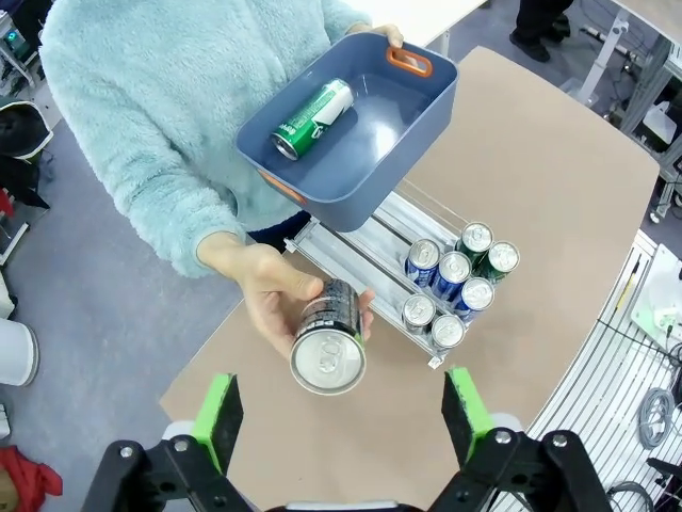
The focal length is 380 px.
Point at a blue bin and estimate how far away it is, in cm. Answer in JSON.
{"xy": [339, 181], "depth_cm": 53.3}
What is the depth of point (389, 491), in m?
0.615
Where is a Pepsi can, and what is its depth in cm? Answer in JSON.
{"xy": [453, 272], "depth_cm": 58.2}
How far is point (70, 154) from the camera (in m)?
2.195
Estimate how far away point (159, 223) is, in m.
0.436
